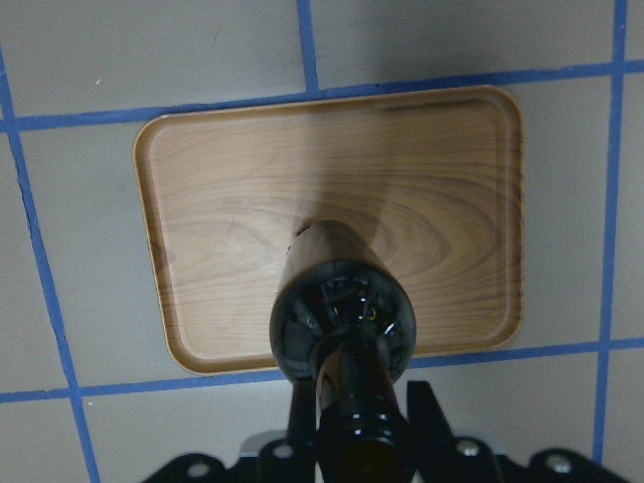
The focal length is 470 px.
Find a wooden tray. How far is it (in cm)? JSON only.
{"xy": [417, 168], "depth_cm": 38.1}
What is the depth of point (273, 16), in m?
0.35
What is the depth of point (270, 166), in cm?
37.9
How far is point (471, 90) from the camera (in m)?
0.37
